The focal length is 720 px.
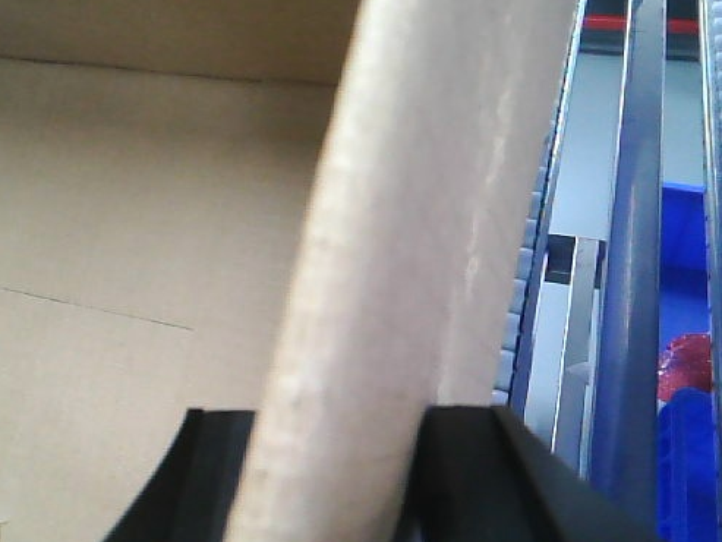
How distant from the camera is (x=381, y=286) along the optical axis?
8.4cm

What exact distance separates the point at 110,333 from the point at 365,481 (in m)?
0.296

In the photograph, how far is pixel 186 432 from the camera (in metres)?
0.104

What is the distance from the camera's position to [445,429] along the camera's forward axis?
10.4cm

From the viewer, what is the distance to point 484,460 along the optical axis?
0.320 ft

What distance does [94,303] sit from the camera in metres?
0.359

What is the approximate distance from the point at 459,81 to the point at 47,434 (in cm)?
31.1

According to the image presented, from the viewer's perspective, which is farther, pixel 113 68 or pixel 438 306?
pixel 113 68

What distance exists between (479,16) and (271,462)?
76mm

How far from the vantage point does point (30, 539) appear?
335mm

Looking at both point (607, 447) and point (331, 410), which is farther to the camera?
point (607, 447)

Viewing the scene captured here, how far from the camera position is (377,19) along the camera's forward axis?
0.281 ft

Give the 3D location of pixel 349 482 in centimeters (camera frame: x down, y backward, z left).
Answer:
(2.2, -7.8, 0.1)

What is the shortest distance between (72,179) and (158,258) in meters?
0.072

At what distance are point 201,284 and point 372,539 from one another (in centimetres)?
27.0

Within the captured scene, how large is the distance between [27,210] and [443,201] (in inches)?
13.36

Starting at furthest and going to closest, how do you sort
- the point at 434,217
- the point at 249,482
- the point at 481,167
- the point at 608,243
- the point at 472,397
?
the point at 608,243 → the point at 472,397 → the point at 481,167 → the point at 434,217 → the point at 249,482

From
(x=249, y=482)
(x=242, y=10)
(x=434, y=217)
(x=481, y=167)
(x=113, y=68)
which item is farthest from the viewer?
(x=113, y=68)

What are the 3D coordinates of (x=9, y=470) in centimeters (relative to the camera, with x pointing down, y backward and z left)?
(9.6, -35.0, 16.8)

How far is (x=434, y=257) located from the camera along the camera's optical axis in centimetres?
10.4

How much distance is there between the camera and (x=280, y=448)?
7.2 cm

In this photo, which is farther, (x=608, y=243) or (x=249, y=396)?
(x=608, y=243)

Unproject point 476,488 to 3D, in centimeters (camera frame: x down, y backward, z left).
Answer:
(2.7, -9.2, -1.4)
